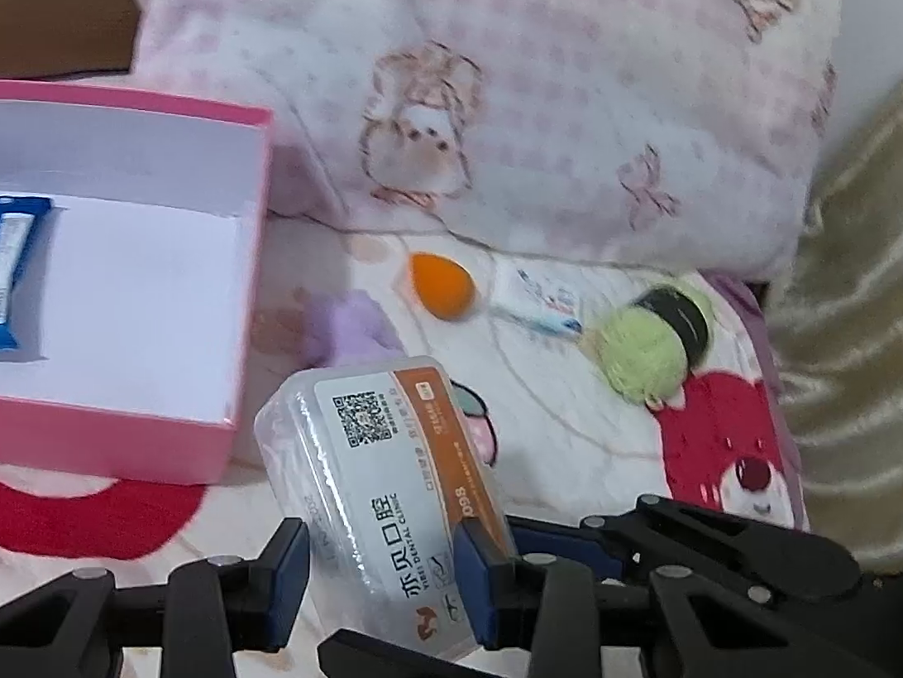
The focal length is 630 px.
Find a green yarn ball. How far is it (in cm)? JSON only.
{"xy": [652, 342], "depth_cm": 48.2}
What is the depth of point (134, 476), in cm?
35.8
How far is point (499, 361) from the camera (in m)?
0.492
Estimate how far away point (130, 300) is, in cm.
41.8
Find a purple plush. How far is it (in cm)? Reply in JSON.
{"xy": [354, 324], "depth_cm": 44.3}
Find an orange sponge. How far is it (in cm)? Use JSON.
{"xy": [439, 285], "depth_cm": 46.7}
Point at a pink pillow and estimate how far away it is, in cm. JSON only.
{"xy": [534, 84], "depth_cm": 40.6}
